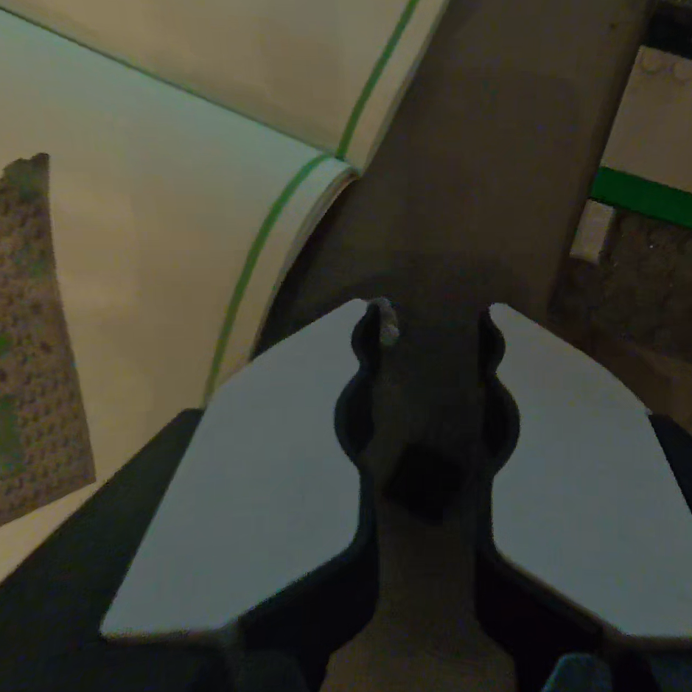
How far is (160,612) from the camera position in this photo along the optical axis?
0.222ft

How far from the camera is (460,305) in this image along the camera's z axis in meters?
0.156

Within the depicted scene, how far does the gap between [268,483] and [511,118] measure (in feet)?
0.396

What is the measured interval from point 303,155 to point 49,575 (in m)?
0.110

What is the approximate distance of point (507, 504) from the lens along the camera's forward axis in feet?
0.247

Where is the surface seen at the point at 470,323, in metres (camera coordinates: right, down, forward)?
(0.035, -0.006, 0.155)

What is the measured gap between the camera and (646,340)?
0.142 meters

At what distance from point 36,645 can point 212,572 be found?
0.018 meters

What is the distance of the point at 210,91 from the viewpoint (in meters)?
0.170

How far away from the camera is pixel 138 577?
0.072m

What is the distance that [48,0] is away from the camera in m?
0.181

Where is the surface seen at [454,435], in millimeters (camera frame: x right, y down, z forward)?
(31, 24, 155)

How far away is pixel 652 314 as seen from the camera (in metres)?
0.142

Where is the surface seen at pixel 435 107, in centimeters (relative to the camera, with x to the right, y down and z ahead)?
(2.6, -6.5, 15.9)

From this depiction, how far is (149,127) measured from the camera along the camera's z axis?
0.152 metres
